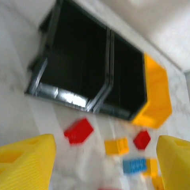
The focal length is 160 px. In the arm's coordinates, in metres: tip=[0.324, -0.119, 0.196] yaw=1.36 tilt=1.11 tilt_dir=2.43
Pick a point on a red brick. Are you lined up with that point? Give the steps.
Red brick: at (78, 131)
Spot straight below the gripper: (17, 149)
Offset right in the image ≈ 0.082 m
Offset up in the image ≈ 0.033 m
Image right, in the arm's axes = (cos(yaw), sin(yaw)) = (cos(1.36), sin(1.36)) = (0.209, 0.978)
Image up, in the arm's axes = (-sin(yaw), cos(yaw)) = (-0.978, 0.209)
Move = offset right · image right + offset up · image up = 0.082 · (0.209, 0.978) + 0.033 · (-0.978, 0.209) = (-0.015, 0.087) m
New position = tip + move = (0.324, -0.119) + (-0.015, 0.087) = (0.309, -0.032) m
Length of the move = √((-0.015)² + 0.087²) = 0.088 m
Lined up (within 0.02 m)? 0.088 ≥ 0.02, so no
